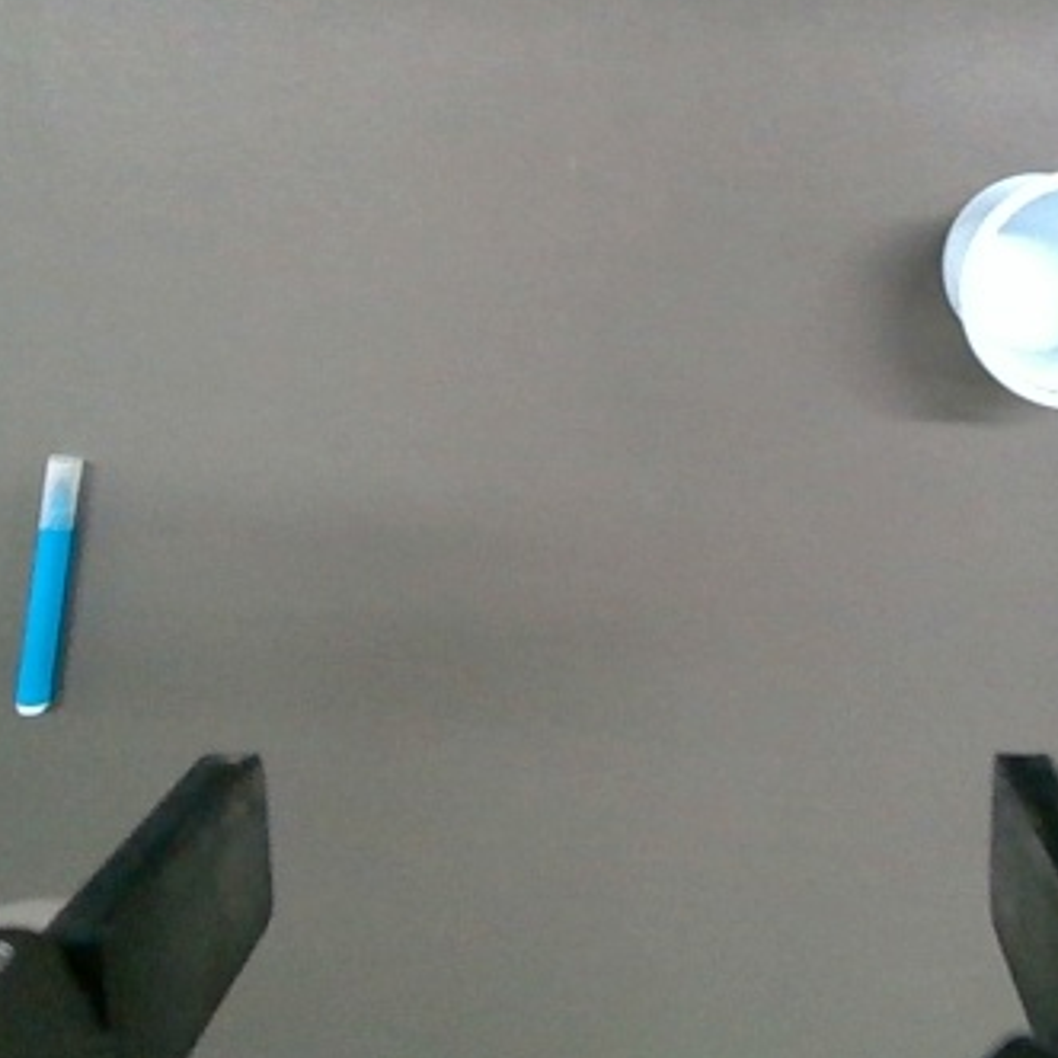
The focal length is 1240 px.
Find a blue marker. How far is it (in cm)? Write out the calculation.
Location: (62, 471)
Endpoints: (32, 715), (64, 455)
Apparent size = sqrt((64 - 32)^2 + (715 - 455)^2) = 262 px
Physical size: about 13.3 cm
Distance = focal length * physical size / apparent size = 1240 * 13.3 / 262 = 62.9 cm
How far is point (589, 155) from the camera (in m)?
0.568
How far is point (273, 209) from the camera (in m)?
0.581
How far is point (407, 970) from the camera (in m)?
0.633
